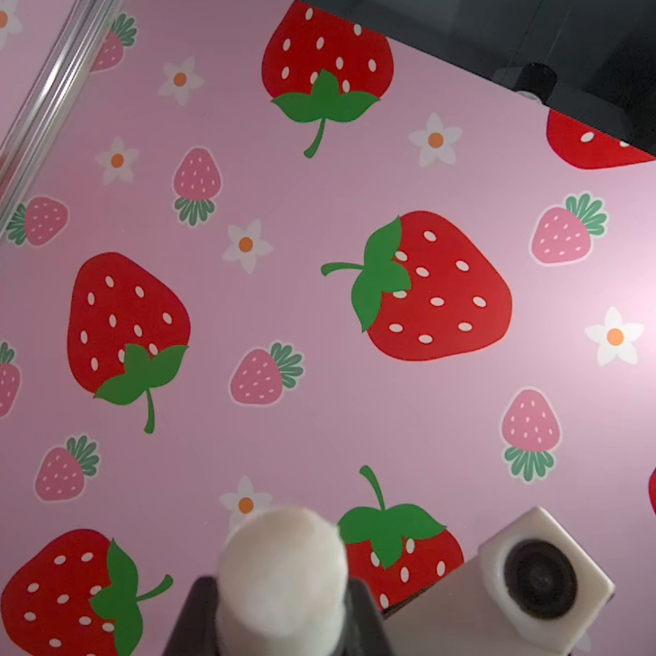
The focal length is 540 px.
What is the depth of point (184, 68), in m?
0.714
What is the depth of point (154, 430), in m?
0.663
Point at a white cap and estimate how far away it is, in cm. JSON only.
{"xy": [282, 558], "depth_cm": 7.1}
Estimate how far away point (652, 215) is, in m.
0.616
